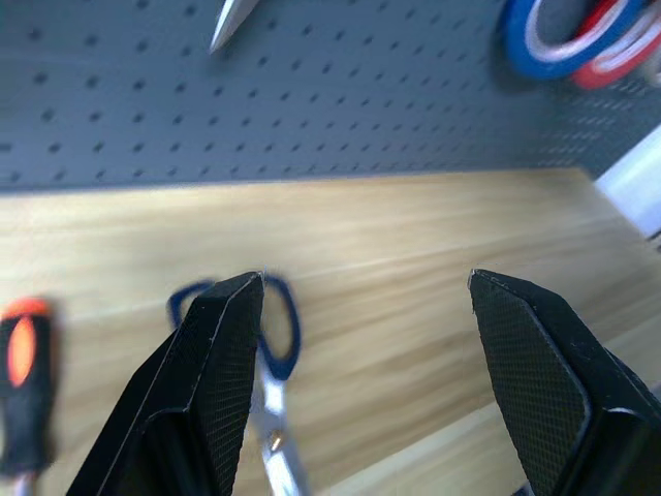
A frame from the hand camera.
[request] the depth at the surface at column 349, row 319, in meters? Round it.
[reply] 0.32 m
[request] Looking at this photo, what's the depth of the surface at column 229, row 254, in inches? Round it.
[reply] 12 in
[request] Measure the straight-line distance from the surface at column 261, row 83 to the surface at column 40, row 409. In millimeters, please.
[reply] 239 mm
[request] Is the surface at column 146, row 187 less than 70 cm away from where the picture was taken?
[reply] yes
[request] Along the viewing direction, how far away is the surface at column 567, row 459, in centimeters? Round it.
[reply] 6 cm
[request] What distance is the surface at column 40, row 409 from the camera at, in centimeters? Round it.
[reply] 21 cm
